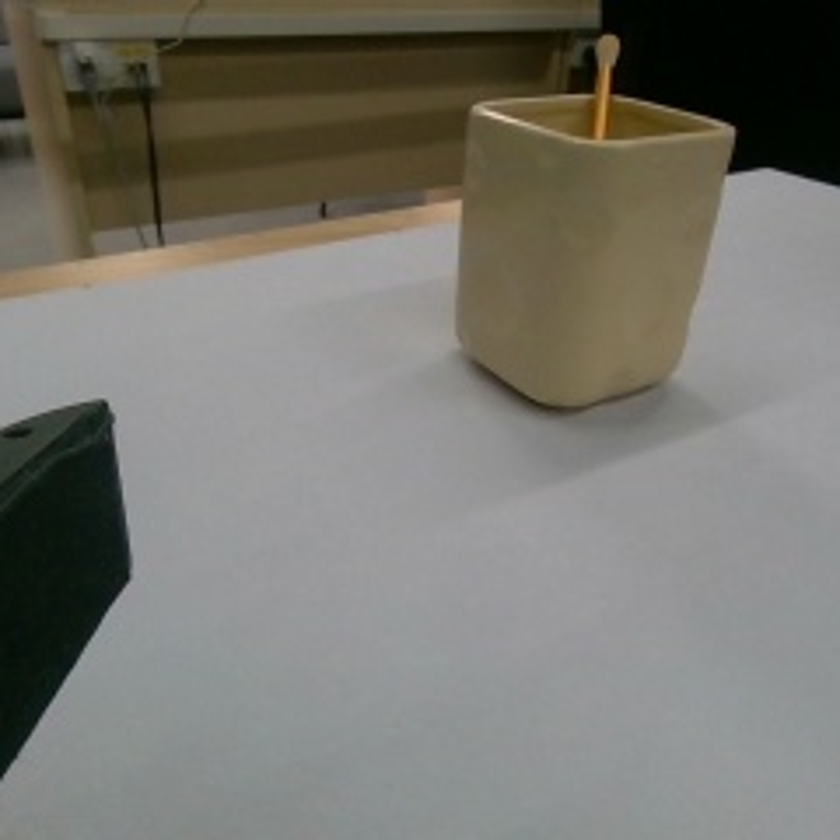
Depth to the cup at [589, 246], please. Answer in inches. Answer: 11.0in
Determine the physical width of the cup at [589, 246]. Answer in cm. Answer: 10.0cm
